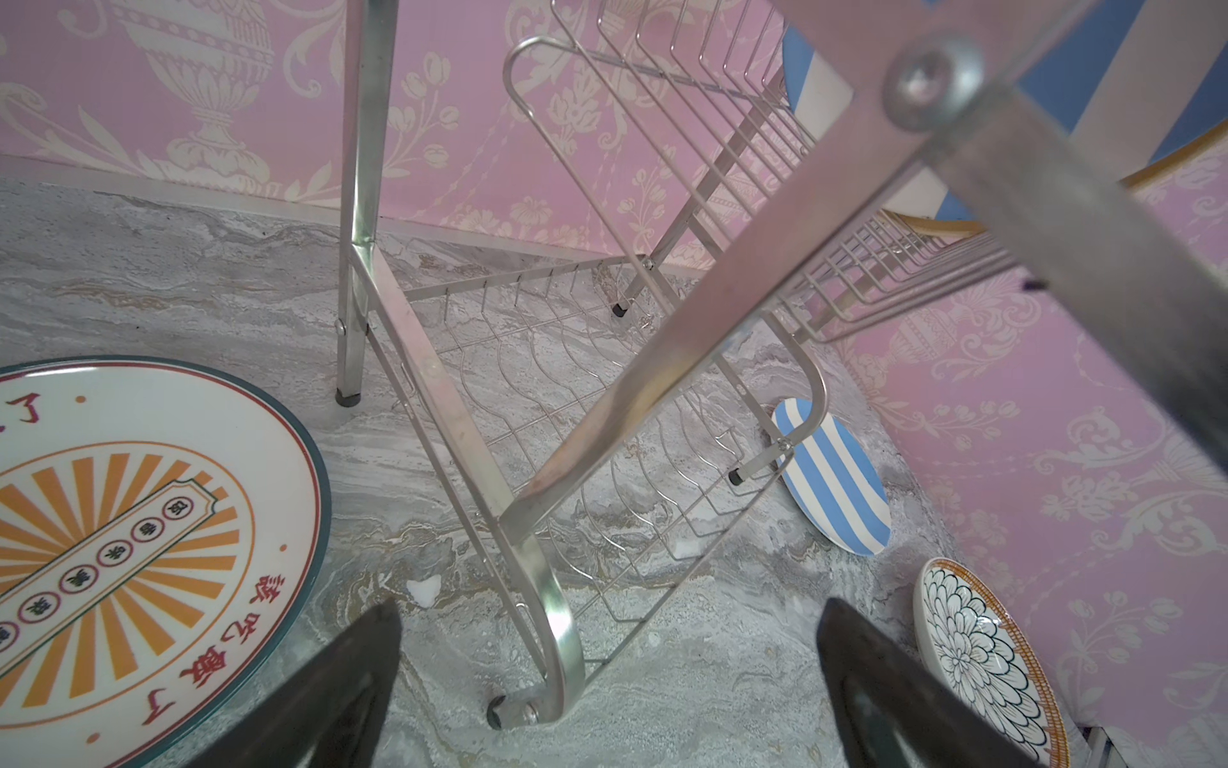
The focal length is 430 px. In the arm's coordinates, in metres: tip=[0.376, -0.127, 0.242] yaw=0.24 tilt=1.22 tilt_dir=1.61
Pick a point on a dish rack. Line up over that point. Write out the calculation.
Dish rack: at (595, 518)
Where the gripper would land: (419, 707)
Offset right in the image: about 0.111 m
Offset up in the image: about 0.128 m
Image right, in the arm's axes = (cos(yaw), sin(yaw)) = (cos(0.24), sin(0.24)) = (0.971, 0.238)
Image up, in the arm's axes = (-sin(yaw), cos(yaw)) = (-0.238, 0.971)
Move = offset right * image right + offset up * image up = 0.111 * (0.971, 0.238) + 0.128 * (-0.238, 0.971) = (0.077, 0.151) m
New position = tip + move = (0.376, -0.127) + (0.077, 0.151) = (0.453, 0.024) m
Length of the move = sqrt(0.077^2 + 0.151^2) = 0.169 m
Lined up already (within 0.02 m)? 0.169 >= 0.02, so no
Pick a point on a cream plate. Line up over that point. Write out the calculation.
Cream plate: at (164, 481)
Where the gripper would land: (419, 707)
Offset right in the image: about -0.165 m
Offset up in the image: about 0.091 m
Image right, in the arm's axes = (cos(yaw), sin(yaw)) = (cos(0.24), sin(0.24)) = (0.971, 0.238)
Image up, in the arm's axes = (-sin(yaw), cos(yaw)) = (-0.238, 0.971)
Move = offset right * image right + offset up * image up = -0.165 * (0.971, 0.238) + 0.091 * (-0.238, 0.971) = (-0.182, 0.049) m
New position = tip + move = (0.376, -0.127) + (-0.182, 0.049) = (0.194, -0.078) m
Length of the move = sqrt((-0.182)^2 + 0.049^2) = 0.188 m
Lined up already (within 0.02 m)? 0.188 >= 0.02, so no
